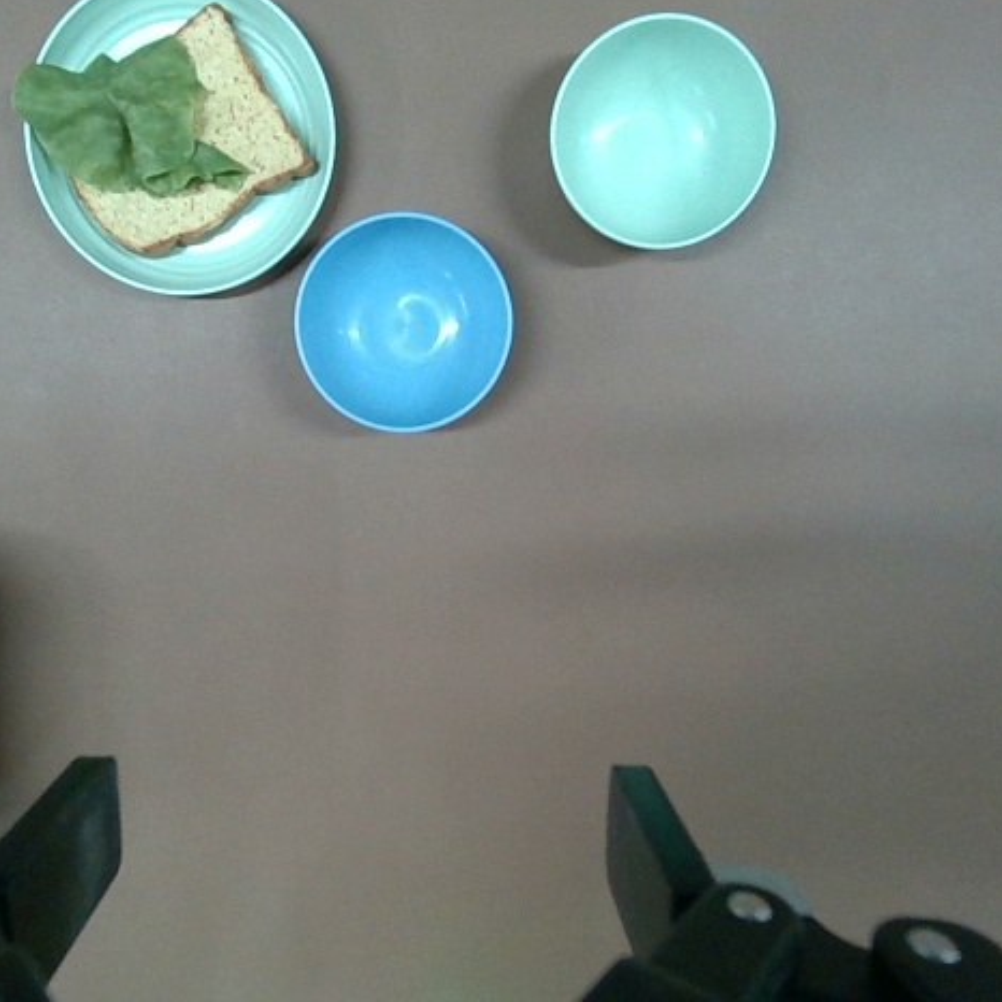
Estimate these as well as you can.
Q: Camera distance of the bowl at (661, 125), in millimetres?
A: 534 mm.
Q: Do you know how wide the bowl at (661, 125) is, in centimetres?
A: 13.3 cm.
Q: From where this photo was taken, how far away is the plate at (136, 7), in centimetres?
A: 52.6 cm.
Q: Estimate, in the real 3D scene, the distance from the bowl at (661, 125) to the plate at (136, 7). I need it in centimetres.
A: 34.4 cm.
